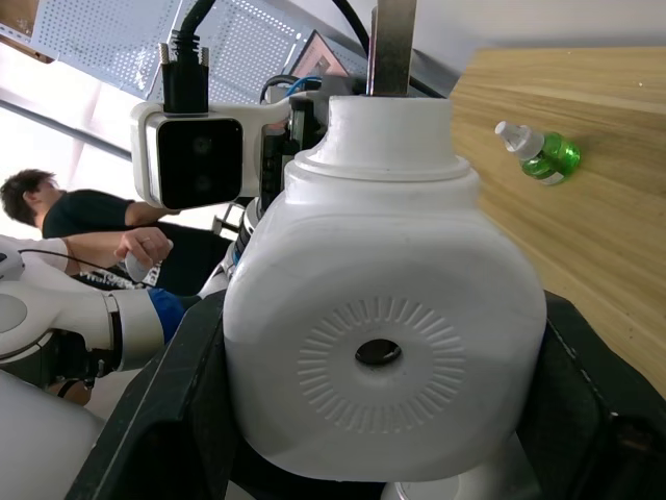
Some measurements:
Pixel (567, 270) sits 35 cm from the camera.
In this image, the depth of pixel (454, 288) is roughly 7 cm.
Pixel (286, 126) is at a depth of 21 cm.
